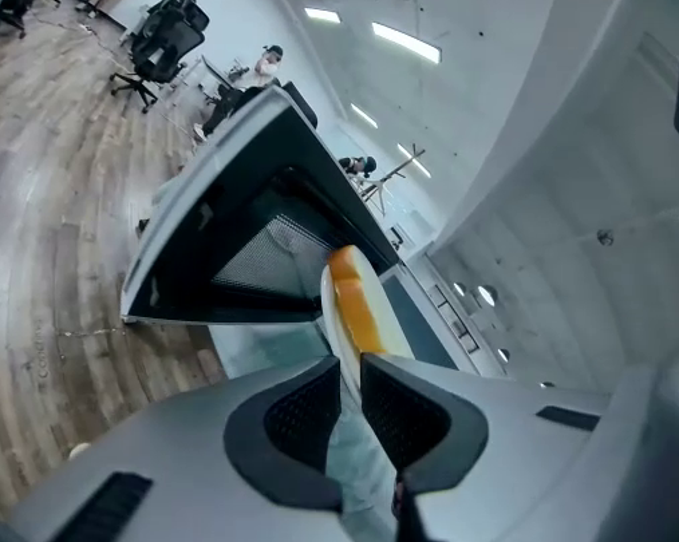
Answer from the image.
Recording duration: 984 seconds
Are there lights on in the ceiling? Yes, several are lit.
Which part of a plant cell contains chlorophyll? The chloroplast
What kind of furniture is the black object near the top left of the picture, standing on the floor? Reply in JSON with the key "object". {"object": "office chair"}
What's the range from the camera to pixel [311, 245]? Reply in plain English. Looks like 23.1 cm.
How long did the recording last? The recording lasted 984 seconds.
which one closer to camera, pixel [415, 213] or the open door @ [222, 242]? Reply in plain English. Pretty sure it's the open door @ [222, 242].
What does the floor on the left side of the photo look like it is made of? Wood planks
